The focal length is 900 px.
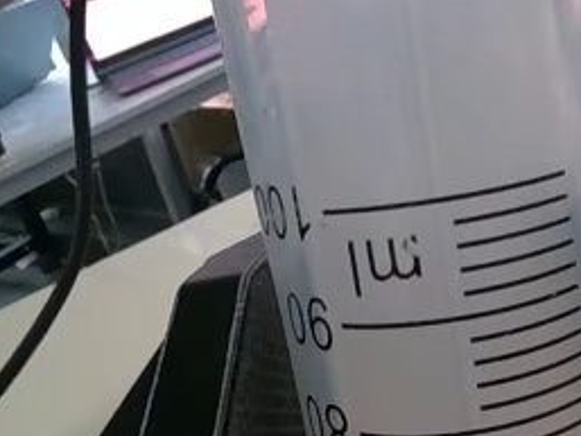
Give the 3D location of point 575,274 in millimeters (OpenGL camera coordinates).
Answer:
(24, -5, -75)

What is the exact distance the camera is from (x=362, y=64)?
0.07 meters

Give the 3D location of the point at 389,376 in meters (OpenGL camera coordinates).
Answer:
(0.008, -0.013, -0.075)

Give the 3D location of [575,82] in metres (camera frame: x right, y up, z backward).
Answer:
(0.024, 0.012, -0.074)

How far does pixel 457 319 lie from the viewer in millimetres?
73

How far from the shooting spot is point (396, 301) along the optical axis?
0.07 meters

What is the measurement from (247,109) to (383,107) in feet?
0.04

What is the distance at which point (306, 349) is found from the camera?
0.08m

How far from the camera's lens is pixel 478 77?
0.230ft

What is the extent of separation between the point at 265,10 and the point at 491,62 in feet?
0.06

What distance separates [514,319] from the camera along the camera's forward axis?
0.07 metres

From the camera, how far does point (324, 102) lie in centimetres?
7.2

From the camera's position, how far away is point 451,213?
2.81 inches

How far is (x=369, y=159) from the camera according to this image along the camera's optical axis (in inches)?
2.83

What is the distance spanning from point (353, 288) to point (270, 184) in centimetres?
1.2

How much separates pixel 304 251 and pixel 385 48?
0.02 metres
